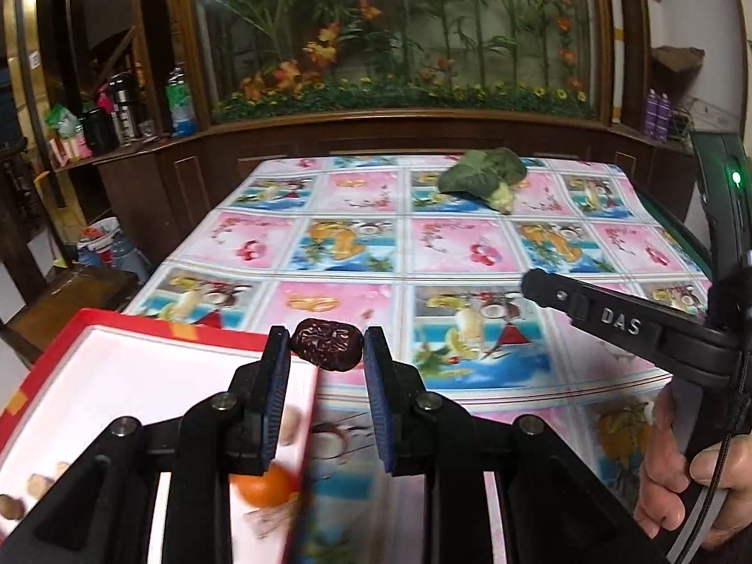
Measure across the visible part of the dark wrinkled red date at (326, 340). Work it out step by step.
Actual size ≈ 1.8 cm
Edge pixels: (322, 369), (330, 320)
Size in the image = √((330 − 322)² + (369 − 320)²) = 50 px
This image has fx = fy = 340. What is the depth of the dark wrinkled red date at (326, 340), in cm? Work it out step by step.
Depth = focal length × actual size ÷ size in the image = 340 × 1.8 ÷ 50 = 12.2 cm
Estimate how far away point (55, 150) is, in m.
1.418
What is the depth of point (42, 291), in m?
0.846
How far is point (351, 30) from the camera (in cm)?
113.2
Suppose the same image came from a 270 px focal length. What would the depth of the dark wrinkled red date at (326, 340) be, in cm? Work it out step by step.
Depth = focal length × actual size ÷ size in the image = 270 × 1.8 ÷ 50 = 9.7 cm
